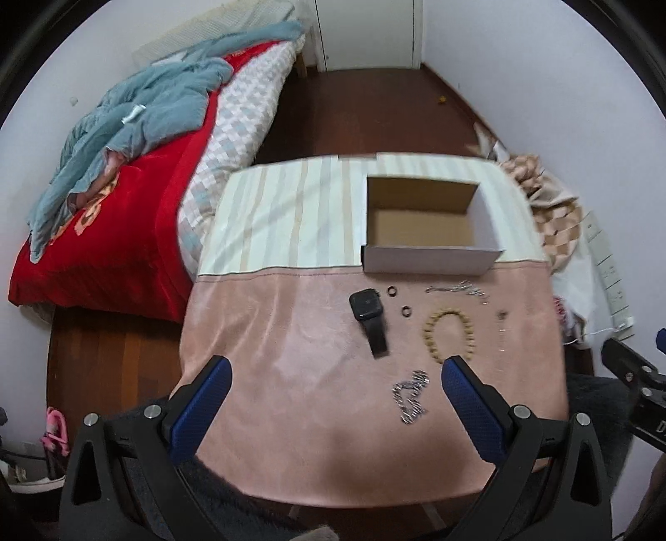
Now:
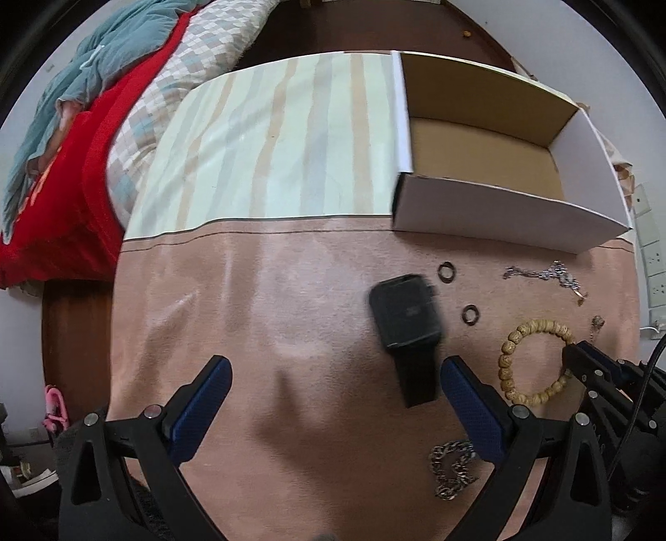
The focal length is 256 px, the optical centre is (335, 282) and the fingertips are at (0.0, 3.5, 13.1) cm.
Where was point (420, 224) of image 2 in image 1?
[377, 268]
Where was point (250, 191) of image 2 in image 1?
[288, 252]
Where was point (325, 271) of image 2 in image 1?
[330, 293]
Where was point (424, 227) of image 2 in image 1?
[379, 270]
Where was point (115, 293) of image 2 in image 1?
[190, 307]
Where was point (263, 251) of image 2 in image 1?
[297, 284]
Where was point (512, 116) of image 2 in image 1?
[436, 199]
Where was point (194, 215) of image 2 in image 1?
[252, 264]
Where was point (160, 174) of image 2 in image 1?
[223, 236]
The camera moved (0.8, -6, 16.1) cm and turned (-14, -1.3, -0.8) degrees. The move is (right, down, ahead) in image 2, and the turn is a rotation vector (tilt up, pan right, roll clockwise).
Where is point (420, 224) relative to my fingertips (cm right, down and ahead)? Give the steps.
Same point in image 1: (377, 268)
Lens distortion: too large to triangulate
Depth by eye ≈ 15.2 cm
Right of the camera ≈ 5.4 cm
Down from the camera ≈ -3.7 cm
Offset = (right, down, depth) - fingertips = (5.4, -3.7, 15.2) - (0.0, 3.5, 13.1) = (5.4, -7.2, 2.1) cm
Between the fingers? no
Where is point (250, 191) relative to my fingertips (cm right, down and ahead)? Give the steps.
Same point in image 1: (288, 252)
Lens distortion: too large to triangulate
Depth by eye ≈ 18.5 cm
Right of the camera ≈ -6.7 cm
Down from the camera ≈ -7.2 cm
Offset = (right, down, depth) - fingertips = (-6.7, -7.2, 18.5) - (0.0, 3.5, 13.1) = (-6.7, -10.7, 5.4) cm
Between the fingers? no
